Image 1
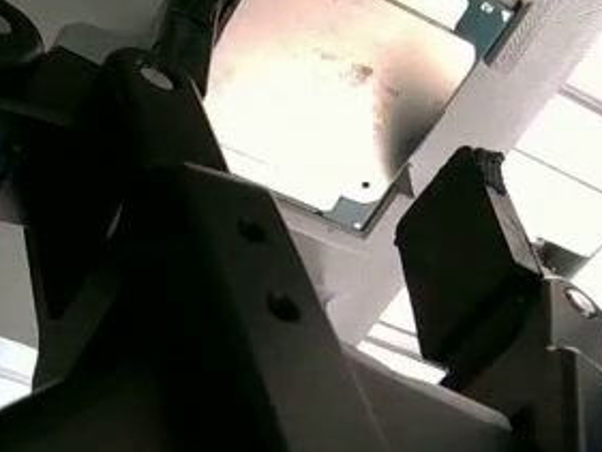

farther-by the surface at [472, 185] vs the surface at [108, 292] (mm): 44
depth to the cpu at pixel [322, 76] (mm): 151
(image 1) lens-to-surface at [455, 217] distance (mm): 146
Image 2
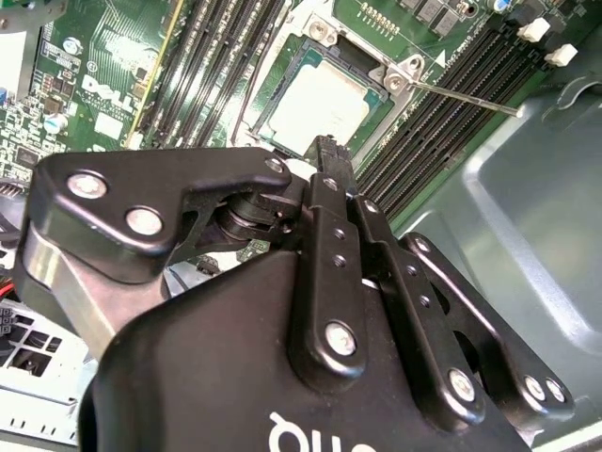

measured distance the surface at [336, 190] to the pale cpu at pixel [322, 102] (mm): 82
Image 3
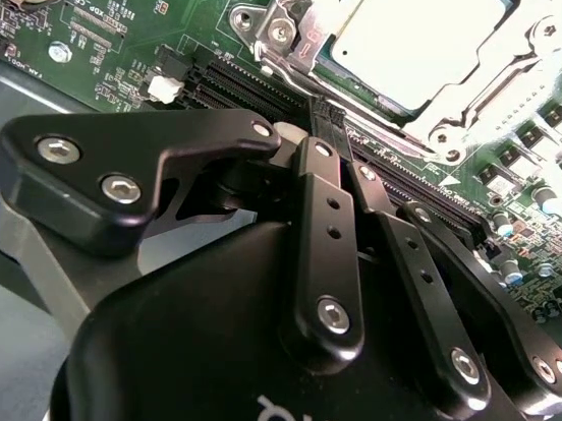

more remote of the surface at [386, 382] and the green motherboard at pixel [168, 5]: green motherboard at pixel [168, 5]
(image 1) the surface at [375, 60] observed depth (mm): 149
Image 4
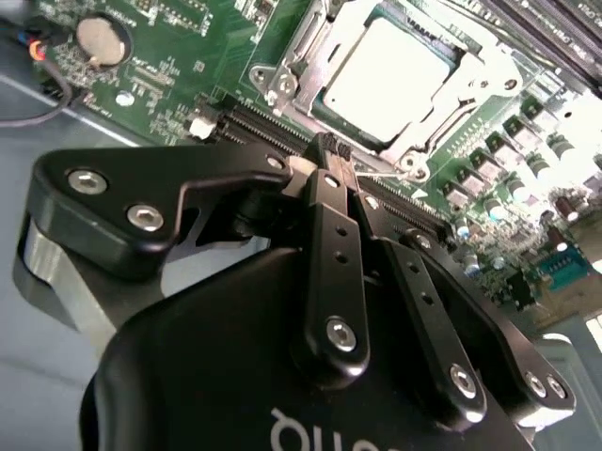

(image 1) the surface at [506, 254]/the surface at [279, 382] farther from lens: surface at [506, 254]
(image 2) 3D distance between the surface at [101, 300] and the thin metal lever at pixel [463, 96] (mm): 150
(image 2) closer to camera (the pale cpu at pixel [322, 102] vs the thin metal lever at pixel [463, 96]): thin metal lever
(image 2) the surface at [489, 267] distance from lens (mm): 179
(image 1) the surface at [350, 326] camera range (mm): 209
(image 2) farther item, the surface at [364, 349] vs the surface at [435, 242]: surface at [435, 242]
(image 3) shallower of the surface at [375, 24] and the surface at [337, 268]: surface at [337, 268]
